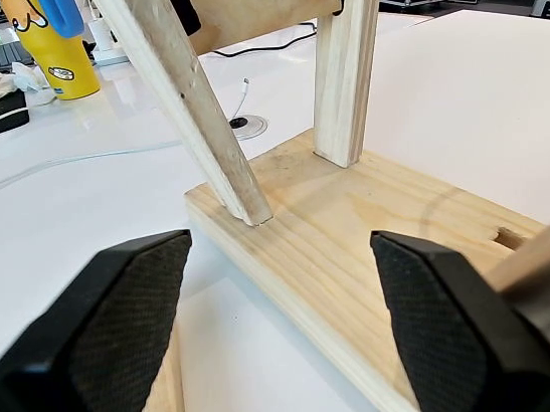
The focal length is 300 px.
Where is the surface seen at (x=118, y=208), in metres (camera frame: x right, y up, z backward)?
(-0.133, -0.002, -0.261)

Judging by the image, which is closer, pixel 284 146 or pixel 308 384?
pixel 308 384

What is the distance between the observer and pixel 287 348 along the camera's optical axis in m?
0.155

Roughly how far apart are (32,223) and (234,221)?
0.187 m

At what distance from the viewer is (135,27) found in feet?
0.390

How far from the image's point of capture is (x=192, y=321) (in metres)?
0.172

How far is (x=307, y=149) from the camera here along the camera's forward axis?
0.255 m

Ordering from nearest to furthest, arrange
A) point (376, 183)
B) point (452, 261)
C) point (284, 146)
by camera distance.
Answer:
point (452, 261), point (376, 183), point (284, 146)

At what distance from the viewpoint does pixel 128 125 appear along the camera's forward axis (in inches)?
15.42

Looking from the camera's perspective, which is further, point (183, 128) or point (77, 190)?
point (77, 190)

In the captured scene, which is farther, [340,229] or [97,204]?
[97,204]

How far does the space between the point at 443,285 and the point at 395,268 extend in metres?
0.020

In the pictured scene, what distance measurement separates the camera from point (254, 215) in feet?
0.610

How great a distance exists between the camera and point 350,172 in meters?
0.224

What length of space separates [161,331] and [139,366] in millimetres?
12

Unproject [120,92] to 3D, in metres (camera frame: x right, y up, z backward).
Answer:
(-0.244, 0.178, -0.492)

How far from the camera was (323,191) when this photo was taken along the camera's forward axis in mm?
210

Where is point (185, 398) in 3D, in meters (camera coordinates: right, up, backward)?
(-0.043, -0.092, -0.142)

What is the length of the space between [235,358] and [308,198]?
4.23 inches

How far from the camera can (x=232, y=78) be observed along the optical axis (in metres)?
0.485

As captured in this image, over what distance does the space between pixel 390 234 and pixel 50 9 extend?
1.751 ft

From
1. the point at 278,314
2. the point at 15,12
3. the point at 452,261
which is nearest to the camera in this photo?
the point at 452,261
